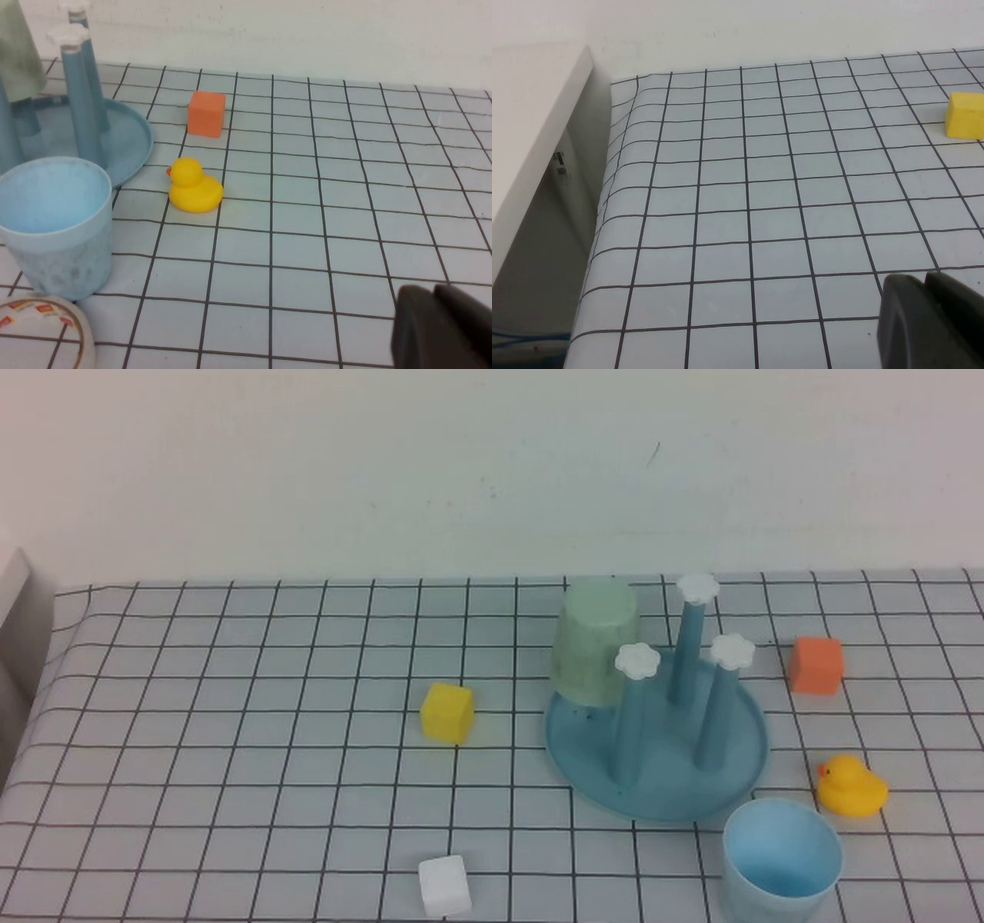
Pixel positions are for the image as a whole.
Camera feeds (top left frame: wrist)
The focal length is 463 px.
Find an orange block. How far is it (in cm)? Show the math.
Location: (206, 113)
Edges: (203, 136), (209, 91)
Span in the image = sqrt((209 - 203)**2 + (136 - 91)**2) = 45 px
Real span ~ 4.6 cm
Distance = focal length * real span / span in the image = 463 * 4.6 / 45 = 47.3 cm
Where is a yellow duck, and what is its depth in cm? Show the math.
Location: (193, 186)
Edges: (170, 168), (212, 209)
Span in the image = sqrt((212 - 170)**2 + (209 - 168)**2) = 59 px
Real span ~ 5.0 cm
Distance = focal length * real span / span in the image = 463 * 5.0 / 59 = 39.2 cm
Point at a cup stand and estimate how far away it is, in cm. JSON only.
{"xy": [115, 139], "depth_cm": 45.0}
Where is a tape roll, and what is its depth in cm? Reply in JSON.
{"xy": [42, 326], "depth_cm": 30.1}
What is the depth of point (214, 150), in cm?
45.4
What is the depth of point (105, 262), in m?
0.322
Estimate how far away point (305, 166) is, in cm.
45.0
